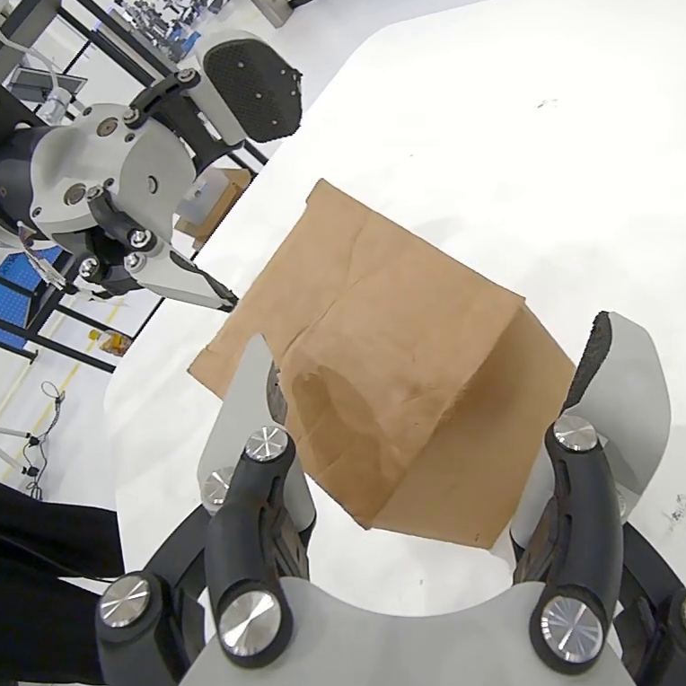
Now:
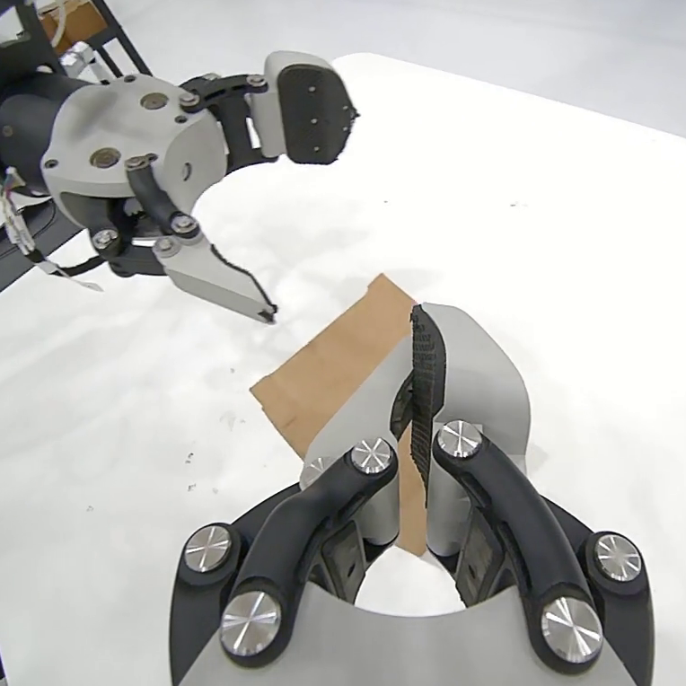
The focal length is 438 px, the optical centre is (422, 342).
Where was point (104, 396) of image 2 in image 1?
[202, 403]
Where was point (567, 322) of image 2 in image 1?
[612, 213]
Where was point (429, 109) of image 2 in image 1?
[443, 50]
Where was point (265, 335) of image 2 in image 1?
hidden
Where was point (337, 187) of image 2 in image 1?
[365, 160]
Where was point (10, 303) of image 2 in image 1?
[142, 344]
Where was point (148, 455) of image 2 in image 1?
hidden
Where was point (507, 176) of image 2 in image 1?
[527, 80]
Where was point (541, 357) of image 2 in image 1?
[584, 262]
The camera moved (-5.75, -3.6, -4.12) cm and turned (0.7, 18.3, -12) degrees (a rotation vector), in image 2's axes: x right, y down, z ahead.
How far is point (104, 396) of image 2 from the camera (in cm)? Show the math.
Match in image 1: (202, 403)
Lens distortion: small
With the camera's turn undone = (202, 403) rotated by (-0.7, -18.3, 12) degrees = (-27, 348)
Shift in x = -27 − 104 = -131 px
Pixels from centre = -27 − 422 = -449 px
Depth = (focal length × move right − pixels from centre × move ahead) ÷ shift = (438 × (-5.75) − (-449) × (-4.12)) ÷ (-131) = (-2518.5 − 1849.88) ÷ (-131) = -4368.38 ÷ (-131) = 33.3 cm
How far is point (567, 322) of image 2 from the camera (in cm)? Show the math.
Match in image 1: (612, 213)
Lens distortion: too large to triangulate
Estimated depth ≈ 27.7 cm
